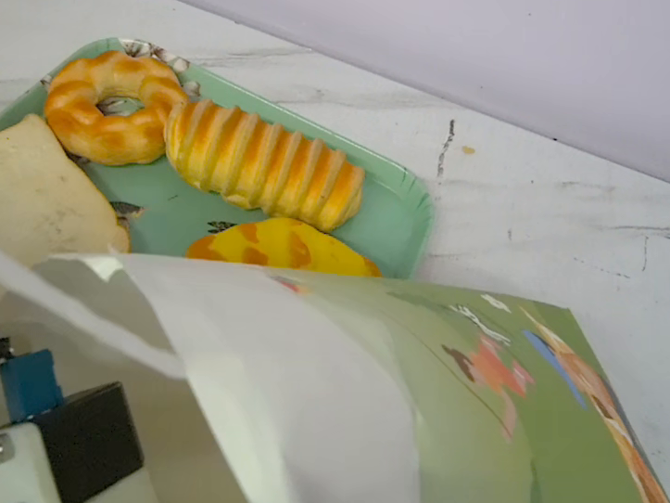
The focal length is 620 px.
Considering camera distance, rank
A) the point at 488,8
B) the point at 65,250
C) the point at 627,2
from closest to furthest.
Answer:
the point at 65,250
the point at 627,2
the point at 488,8

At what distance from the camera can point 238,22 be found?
60.3 cm

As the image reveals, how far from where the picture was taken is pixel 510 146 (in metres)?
0.547

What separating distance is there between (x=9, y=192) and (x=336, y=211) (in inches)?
8.40

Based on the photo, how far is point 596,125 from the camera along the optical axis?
1.876 ft

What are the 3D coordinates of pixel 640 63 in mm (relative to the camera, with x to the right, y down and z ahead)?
(253, -148, 524)

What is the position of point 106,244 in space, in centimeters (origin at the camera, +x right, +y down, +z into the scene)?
(-14.7, -0.5, 39.0)

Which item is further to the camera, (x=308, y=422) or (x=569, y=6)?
(x=569, y=6)

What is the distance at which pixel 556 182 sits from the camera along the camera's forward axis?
534 millimetres

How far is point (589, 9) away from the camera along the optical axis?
504 mm

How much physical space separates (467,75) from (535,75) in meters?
0.059

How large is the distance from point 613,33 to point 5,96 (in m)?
0.488

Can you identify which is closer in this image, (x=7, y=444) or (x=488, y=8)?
(x=7, y=444)

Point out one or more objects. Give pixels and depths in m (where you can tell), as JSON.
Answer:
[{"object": "paper bag", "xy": [534, 440]}, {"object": "green tray", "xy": [186, 214], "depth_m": 0.433}]

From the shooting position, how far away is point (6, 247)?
0.368 metres

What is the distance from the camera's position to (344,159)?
44.4cm

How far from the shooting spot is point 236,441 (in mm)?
93

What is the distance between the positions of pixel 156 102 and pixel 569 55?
34.8 centimetres
